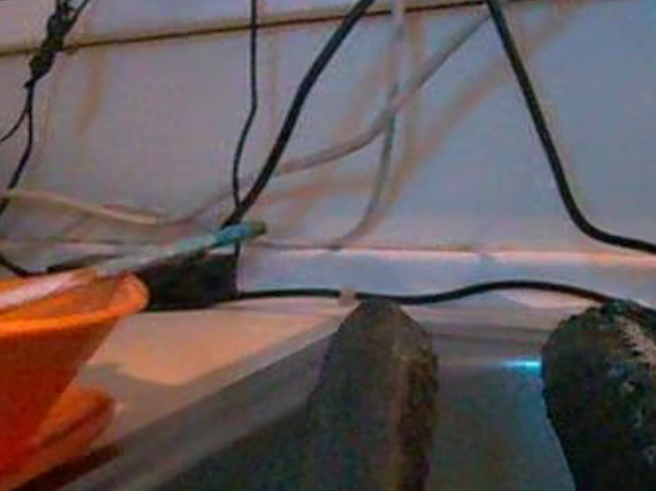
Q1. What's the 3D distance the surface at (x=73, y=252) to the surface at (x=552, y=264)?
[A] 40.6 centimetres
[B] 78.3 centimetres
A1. A

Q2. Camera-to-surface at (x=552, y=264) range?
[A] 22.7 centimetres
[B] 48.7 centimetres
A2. B

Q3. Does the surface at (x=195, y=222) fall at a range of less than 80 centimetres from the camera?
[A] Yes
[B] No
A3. A

